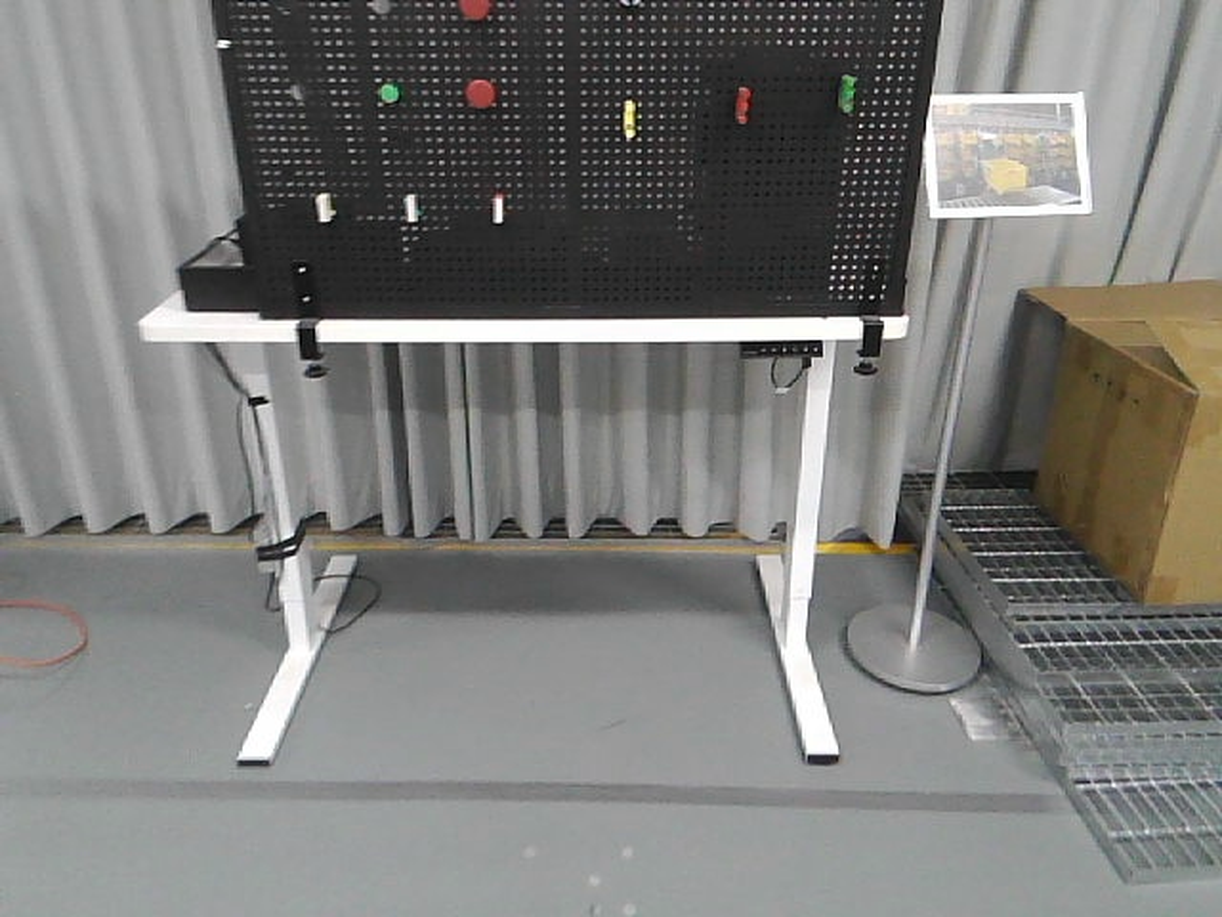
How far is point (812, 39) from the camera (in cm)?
131.6
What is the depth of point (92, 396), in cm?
236.3
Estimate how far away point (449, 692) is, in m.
1.966
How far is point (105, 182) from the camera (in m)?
2.124
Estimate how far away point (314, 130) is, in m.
1.353
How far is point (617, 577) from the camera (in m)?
2.307
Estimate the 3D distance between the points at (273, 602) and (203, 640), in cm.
19.2
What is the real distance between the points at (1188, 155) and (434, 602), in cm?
198.6
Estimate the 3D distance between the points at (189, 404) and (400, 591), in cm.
77.9
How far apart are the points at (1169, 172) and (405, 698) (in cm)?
200.9
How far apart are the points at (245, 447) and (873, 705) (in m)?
1.669
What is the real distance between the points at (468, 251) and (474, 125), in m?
0.183
